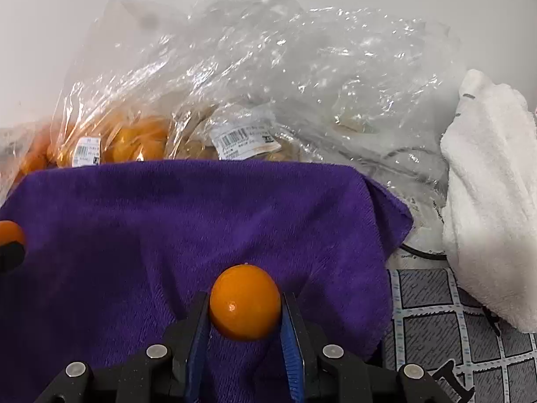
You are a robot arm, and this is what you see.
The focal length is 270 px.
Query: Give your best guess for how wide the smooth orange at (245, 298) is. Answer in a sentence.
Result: I'd say 2.8cm.
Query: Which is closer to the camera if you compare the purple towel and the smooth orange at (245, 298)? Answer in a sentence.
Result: The nearer one is the smooth orange.
